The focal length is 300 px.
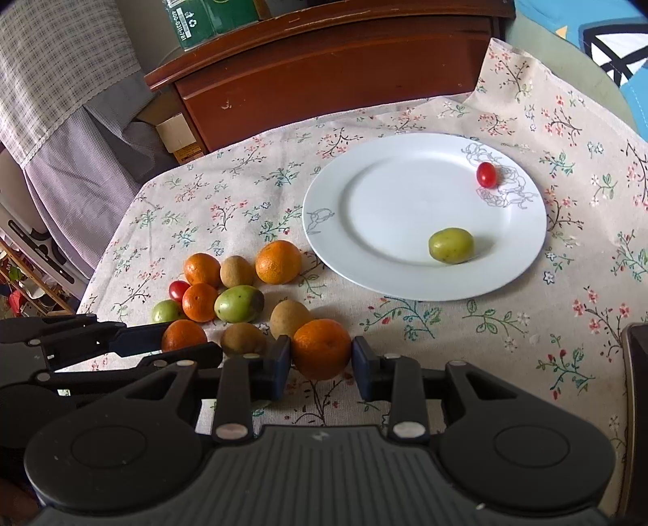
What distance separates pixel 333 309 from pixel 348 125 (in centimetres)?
25.6

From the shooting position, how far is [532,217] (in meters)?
0.189

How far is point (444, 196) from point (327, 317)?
0.471ft

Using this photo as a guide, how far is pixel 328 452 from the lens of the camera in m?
0.051

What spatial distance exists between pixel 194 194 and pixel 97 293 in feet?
0.590

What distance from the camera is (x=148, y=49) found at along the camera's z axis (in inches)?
22.14

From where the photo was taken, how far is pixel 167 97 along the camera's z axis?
0.591m

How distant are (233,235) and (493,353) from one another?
240mm

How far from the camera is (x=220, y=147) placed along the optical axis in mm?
411

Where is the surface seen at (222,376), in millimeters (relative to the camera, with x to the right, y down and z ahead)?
(-28, 31, 82)

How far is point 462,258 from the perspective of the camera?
0.183 m

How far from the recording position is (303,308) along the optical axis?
0.609 ft

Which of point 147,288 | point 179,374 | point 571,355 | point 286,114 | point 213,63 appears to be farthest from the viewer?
point 286,114

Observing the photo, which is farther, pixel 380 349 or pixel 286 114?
pixel 286 114

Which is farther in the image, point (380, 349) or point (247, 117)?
point (247, 117)

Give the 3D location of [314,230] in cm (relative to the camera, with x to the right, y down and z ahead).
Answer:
(-0.4, -3.3, 23.3)

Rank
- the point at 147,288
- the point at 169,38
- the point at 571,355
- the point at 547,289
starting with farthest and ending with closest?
the point at 169,38 → the point at 147,288 → the point at 547,289 → the point at 571,355

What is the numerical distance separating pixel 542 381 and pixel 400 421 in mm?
133

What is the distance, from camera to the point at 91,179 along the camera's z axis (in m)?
0.472

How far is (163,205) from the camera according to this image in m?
0.373

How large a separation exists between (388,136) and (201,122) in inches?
10.61

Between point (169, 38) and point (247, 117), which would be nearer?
point (247, 117)

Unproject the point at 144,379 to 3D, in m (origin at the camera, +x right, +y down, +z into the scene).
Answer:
(-0.051, 0.032, 0.074)
